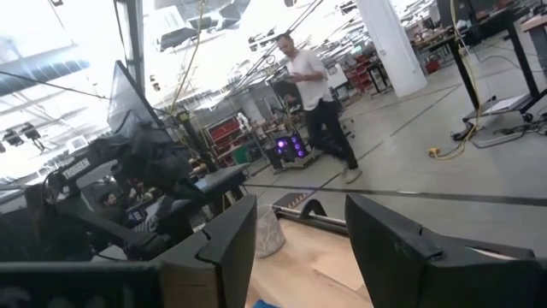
Prompt: the spot at pixel (26, 106) further than 8.5 m from cam
Yes or no?
Response: No.

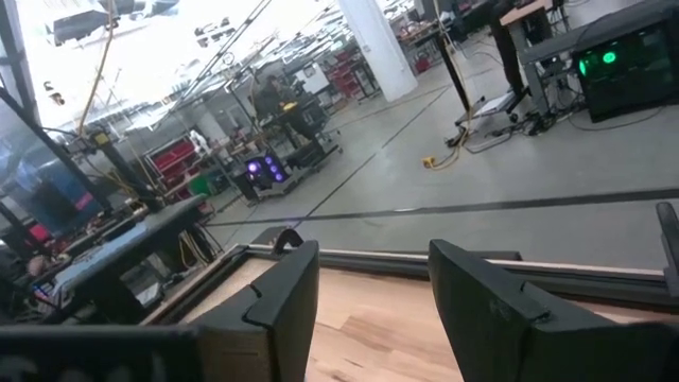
Prompt: the spot at pixel (58, 51) further than 1.4 m from cam
Yes or no?
Response: Yes.

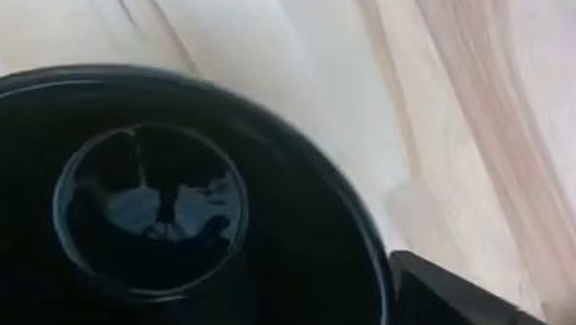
Prompt: the spot at pixel (375, 176) further than 0.08 m from cam
Yes or no?
Response: Yes.

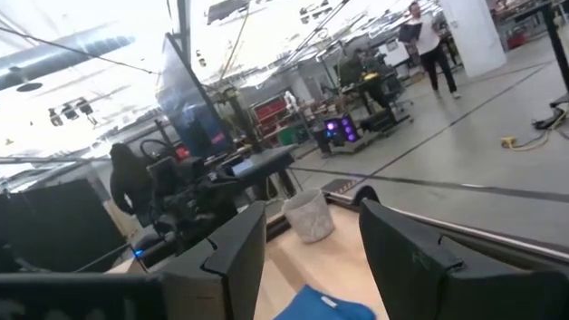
Prompt: the spot at pixel (413, 303) further than 0.054 m from cam
Yes or no?
Response: Yes.

